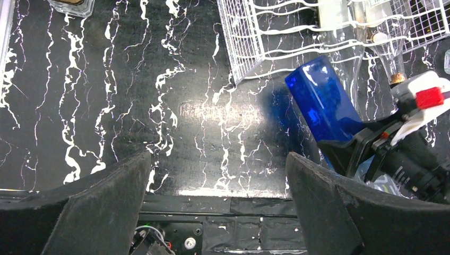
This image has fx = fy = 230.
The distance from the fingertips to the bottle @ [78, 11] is 40 cm.
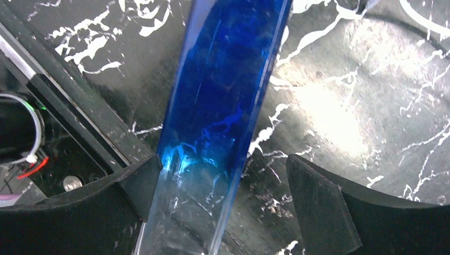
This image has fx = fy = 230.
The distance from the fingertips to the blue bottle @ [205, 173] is 7 cm.
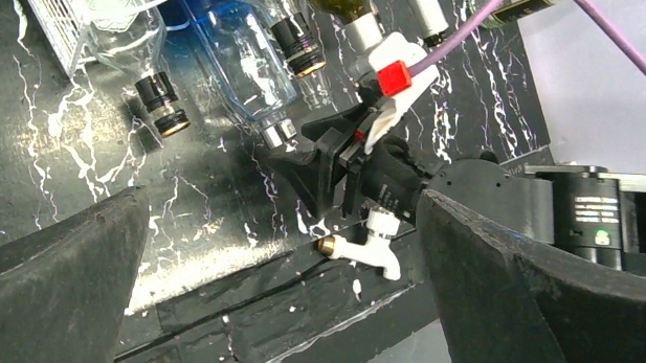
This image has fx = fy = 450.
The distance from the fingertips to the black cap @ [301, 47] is 23 cm.
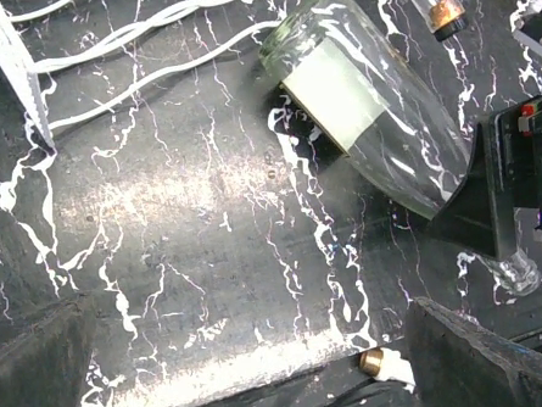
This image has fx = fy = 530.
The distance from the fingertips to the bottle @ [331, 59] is 29 cm.
